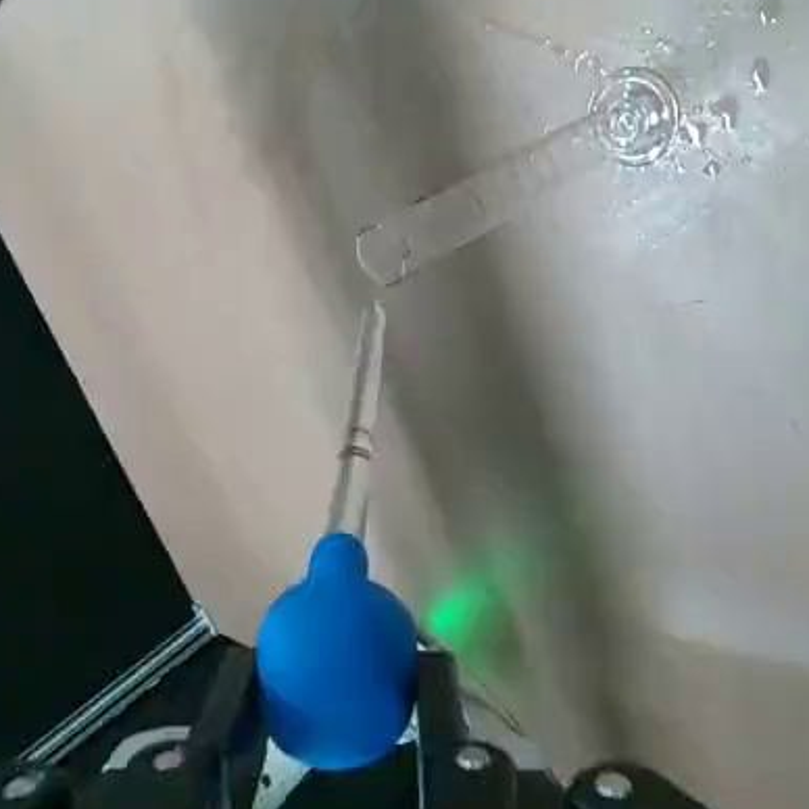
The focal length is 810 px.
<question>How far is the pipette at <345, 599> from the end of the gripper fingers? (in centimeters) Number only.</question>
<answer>2.3</answer>
